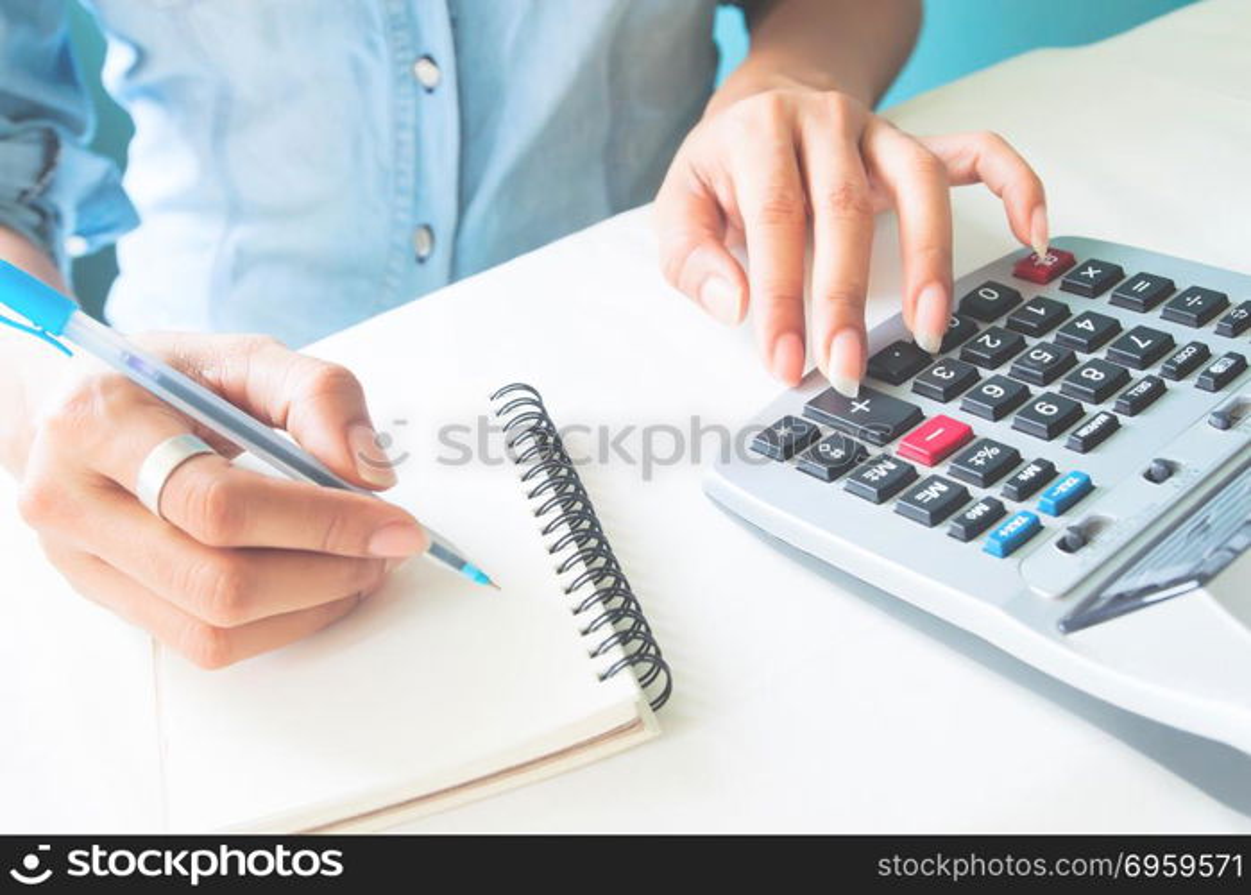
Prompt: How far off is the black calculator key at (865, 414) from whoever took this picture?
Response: Approx. 43.0 cm

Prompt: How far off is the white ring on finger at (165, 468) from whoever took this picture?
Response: Approx. 38.6 cm

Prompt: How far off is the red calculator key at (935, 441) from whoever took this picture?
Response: Approx. 41.3 cm

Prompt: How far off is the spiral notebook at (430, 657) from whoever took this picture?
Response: Approx. 38.9 cm

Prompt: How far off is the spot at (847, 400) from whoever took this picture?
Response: Approx. 43.9 cm

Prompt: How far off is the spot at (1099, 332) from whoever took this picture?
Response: Approx. 44.2 cm

